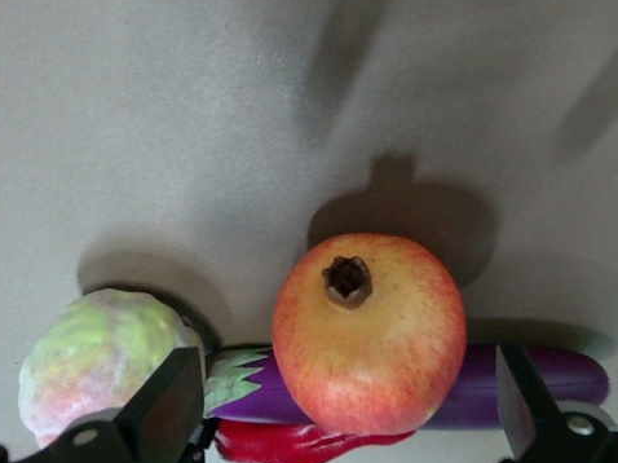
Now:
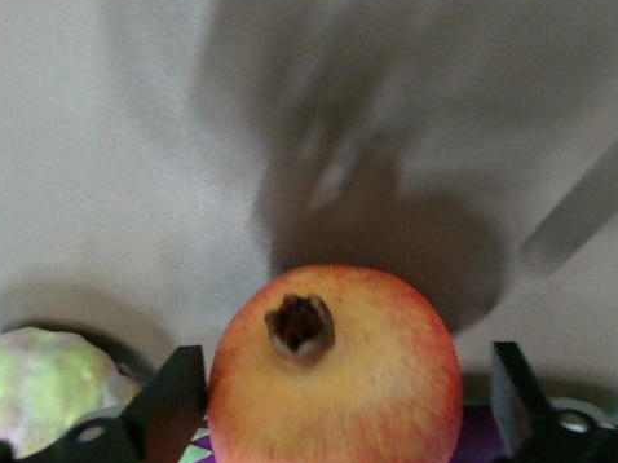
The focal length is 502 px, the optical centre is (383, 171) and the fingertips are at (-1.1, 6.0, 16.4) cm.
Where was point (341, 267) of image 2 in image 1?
[371, 234]
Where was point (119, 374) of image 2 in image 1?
[184, 325]
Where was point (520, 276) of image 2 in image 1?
[510, 238]
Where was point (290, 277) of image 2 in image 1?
[331, 243]
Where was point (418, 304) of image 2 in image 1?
[431, 261]
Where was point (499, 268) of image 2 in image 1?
[494, 233]
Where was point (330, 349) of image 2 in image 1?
[369, 295]
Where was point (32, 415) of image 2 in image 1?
[128, 355]
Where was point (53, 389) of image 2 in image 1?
[140, 335]
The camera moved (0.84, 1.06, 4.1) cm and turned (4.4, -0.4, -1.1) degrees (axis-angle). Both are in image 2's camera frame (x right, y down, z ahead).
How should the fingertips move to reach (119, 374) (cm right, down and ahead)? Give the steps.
Match in image 1: (184, 325)
Lens distortion: small
Without the rotation = (184, 325) rotated by (-4.4, 0.4, 1.1) degrees = (179, 364)
Disparity in x = 179 - 119 = 60 px
Pixels from centre = 179 - 383 = -204 px
Depth = (focal length * move right - pixels from centre * move ahead) / disparity = (502 * 0.84 - (-204) * 4.1) / 60 = (421.68 - (-836.4)) / 60 = 1258.08 / 60 = 21.0 cm
Right of the camera ~ -11.2 cm
Down from the camera ~ 8.6 cm
From the fingertips = (right, down, depth) - fingertips = (-11.2, 8.6, 21.0) - (-1.1, 6.0, 16.4) = (-10.1, 2.6, 4.6) cm
Is that point where the fingertips would close? no
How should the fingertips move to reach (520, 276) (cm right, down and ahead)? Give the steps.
Match in image 1: (510, 238)
Lens distortion: small
Without the rotation = (510, 238) rotated by (-4.4, 0.4, 1.1) degrees = (514, 280)
Disparity in x = 514 - 520 = -6 px, too small to triangulate
Depth ~ 16.5 cm
Right of the camera = (x - centre x) * depth / focal length = (520 - 383) * 16.5 / 502 = 4.5 cm
Down from the camera = (y - centre y) * depth / focal length = (276 - 171) * 16.5 / 502 = 3.5 cm
From the fingertips = (right, down, depth) - fingertips = (4.5, 3.5, 16.5) - (-1.1, 6.0, 16.4) = (5.6, -2.5, 0.1) cm
Is that point where the fingertips would close? no
